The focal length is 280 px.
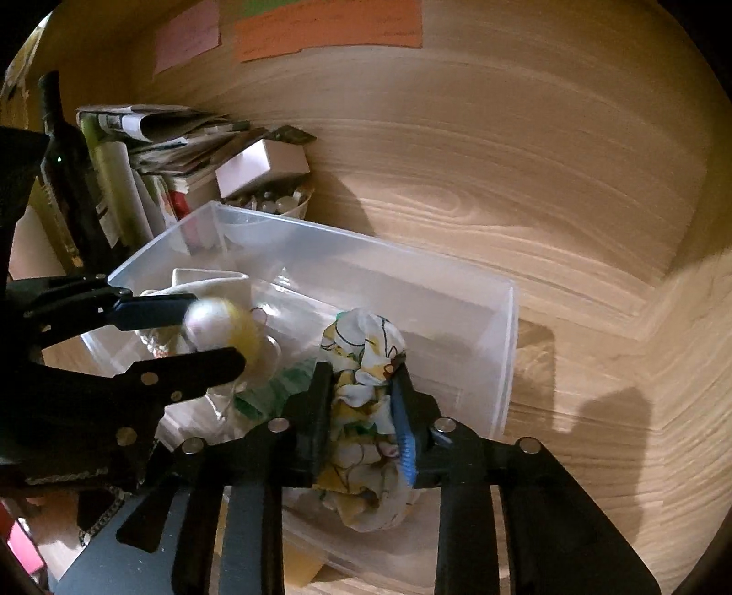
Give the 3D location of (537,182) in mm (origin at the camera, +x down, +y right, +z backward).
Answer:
(-110, 162, -203)

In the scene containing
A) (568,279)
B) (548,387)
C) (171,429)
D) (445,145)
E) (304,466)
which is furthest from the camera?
(568,279)

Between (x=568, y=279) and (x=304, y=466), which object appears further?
(x=568, y=279)

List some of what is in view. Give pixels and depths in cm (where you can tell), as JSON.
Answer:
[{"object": "dark bottle", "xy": [69, 170]}, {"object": "green knit cloth", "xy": [270, 394]}, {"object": "crumpled flower-print cloth", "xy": [362, 389], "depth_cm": 10.5}, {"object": "white box", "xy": [261, 165], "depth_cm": 22.3}, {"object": "white cloth", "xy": [206, 279], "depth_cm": 16.5}, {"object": "clear plastic bin", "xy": [503, 321]}]

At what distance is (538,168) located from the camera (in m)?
0.195

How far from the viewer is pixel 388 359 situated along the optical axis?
112mm

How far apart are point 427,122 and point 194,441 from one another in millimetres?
274

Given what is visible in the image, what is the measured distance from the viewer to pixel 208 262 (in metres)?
0.232

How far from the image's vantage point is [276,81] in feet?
0.735

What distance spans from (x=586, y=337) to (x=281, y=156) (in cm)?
34.5

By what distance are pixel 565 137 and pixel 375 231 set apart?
0.742 ft

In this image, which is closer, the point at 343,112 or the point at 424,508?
the point at 424,508

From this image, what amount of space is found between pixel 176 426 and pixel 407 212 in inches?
11.12

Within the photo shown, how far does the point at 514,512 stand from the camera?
0.157 ft

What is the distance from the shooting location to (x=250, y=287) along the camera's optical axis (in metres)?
0.194

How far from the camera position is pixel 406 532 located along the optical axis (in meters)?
0.114

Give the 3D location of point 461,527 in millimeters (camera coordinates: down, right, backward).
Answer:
(48, 22, -43)

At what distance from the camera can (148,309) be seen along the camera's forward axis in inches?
4.69
